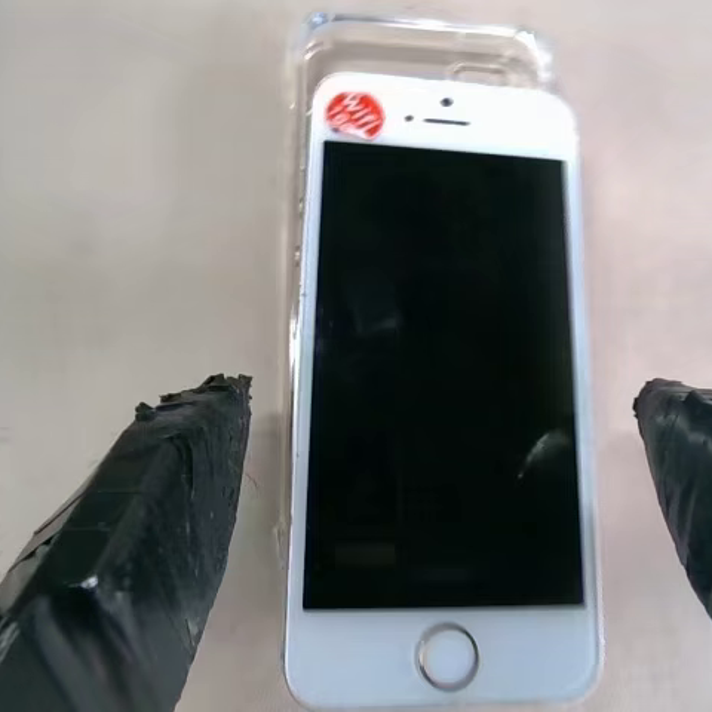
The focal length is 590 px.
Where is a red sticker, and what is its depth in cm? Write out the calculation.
Pixel: (353, 113)
Endpoints: (325, 105), (384, 119)
Size in the image = √((384 - 325)² + (119 - 105)²) = 61 px
Actual size ≈ 1.2 cm
Distance = focal length · actual size / size in the image = 590 · 1.2 / 61 = 11.6 cm
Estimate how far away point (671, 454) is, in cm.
8.4
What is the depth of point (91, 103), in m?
0.119
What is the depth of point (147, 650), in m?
0.061
